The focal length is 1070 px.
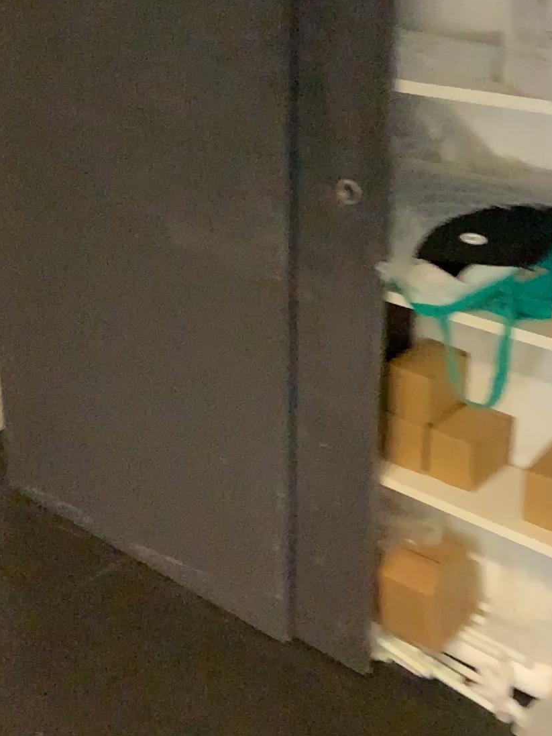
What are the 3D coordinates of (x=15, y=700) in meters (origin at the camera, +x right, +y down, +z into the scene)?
(-0.53, 0.67, 2.27)

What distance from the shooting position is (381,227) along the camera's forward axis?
1963 millimetres

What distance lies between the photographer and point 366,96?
6.14ft

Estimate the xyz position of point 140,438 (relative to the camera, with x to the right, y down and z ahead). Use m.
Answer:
(-0.32, 0.16, 2.54)

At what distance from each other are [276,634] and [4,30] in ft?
4.89

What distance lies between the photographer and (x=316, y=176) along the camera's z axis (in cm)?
195

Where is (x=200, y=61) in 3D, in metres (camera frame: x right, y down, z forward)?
(-0.14, -0.59, 2.02)

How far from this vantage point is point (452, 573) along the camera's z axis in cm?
225

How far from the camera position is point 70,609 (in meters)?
2.54

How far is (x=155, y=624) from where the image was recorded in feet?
8.20

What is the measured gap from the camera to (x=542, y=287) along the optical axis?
6.01 ft

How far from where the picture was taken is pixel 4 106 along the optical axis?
8.22 feet

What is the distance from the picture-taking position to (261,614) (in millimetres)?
2444

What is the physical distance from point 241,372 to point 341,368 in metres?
0.25

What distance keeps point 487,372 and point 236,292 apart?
0.53 m

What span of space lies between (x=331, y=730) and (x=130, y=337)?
94 centimetres

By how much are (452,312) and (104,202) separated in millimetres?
857
